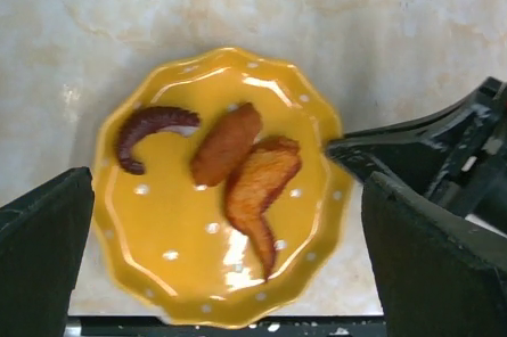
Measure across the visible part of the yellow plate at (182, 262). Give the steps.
Actual size ≈ 19.7 cm
Edge pixels: (219, 326), (226, 48)
Size in the image = √((226 - 219)² + (326 - 48)²) = 278 px
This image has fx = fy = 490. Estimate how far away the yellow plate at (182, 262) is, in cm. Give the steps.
Depth = focal length × actual size / size in the image = 490 × 19.7 / 278 = 34.7 cm
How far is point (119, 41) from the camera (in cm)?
33.4
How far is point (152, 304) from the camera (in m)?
0.33
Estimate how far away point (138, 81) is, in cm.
34.0
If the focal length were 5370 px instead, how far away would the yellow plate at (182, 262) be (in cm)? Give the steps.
Depth = focal length × actual size / size in the image = 5370 × 19.7 / 278 = 380.5 cm
